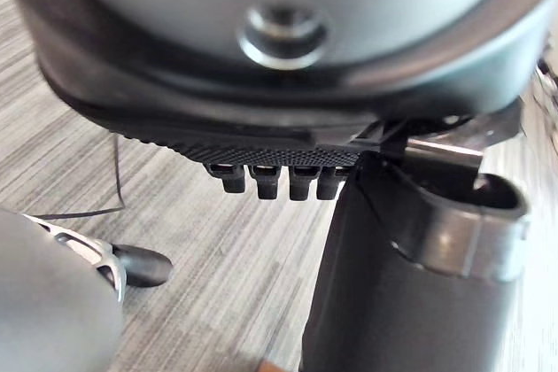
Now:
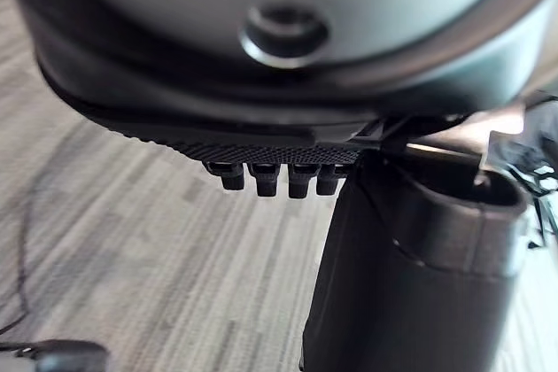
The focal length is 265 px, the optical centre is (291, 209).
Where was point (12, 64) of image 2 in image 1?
hidden
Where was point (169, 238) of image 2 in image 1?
hidden
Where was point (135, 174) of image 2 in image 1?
hidden
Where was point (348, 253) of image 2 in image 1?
on the gripper
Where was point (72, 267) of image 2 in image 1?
[149, 190]
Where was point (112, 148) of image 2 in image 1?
hidden
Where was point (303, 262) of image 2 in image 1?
hidden
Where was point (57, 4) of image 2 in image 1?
on the gripper
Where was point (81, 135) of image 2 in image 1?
hidden
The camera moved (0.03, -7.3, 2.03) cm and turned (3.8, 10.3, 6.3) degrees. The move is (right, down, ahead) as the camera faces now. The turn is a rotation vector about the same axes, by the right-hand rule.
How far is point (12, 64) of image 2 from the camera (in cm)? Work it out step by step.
In image 1: hidden, so can't triangulate
Estimated depth ≈ 55.5 cm
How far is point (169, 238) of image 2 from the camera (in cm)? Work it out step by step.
In image 1: hidden, so can't triangulate
Estimated depth ≈ 60.4 cm
